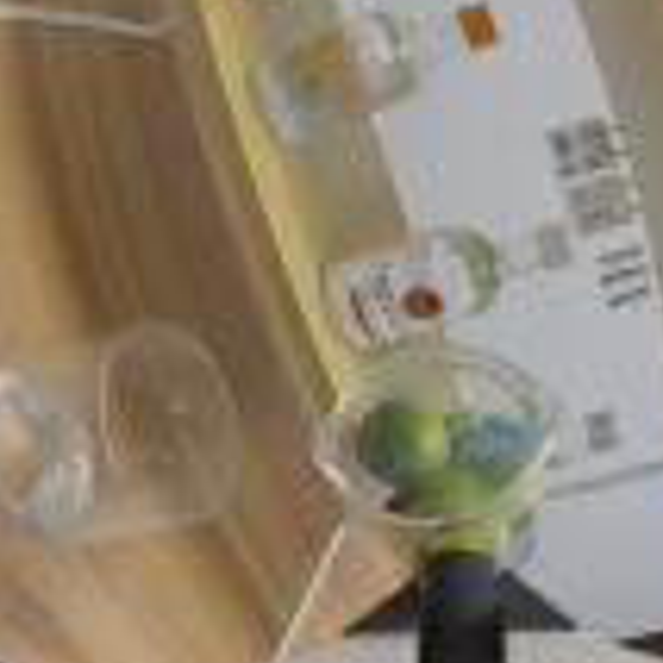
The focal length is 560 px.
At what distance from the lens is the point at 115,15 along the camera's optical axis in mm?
353

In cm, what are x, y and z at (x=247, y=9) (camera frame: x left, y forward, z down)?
(4.5, 21.3, -14.2)

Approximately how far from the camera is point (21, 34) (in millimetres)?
265

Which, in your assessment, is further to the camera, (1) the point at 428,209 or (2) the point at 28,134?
(1) the point at 428,209

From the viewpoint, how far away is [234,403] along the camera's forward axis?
1.349 feet

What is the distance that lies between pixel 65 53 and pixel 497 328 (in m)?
1.938

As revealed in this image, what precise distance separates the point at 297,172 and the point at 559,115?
6.011ft

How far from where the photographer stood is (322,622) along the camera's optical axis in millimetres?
417

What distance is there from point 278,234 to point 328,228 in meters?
0.049

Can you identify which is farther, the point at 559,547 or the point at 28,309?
the point at 559,547

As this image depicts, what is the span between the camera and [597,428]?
210mm

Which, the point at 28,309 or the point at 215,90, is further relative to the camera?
the point at 28,309

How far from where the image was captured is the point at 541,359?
79.57 inches

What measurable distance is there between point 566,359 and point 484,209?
2.193ft

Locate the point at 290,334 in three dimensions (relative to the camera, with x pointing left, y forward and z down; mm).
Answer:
(16, 209, 1)

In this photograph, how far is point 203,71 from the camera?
0.615 ft

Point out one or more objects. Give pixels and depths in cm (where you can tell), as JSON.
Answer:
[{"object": "wooden two-level shelf", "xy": [653, 84], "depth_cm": 18.9}, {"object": "empty clear drinking glass", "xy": [90, 434]}, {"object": "small clear cup", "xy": [440, 453]}, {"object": "red label", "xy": [415, 284], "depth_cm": 20.2}]

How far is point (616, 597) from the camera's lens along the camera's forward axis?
2285mm
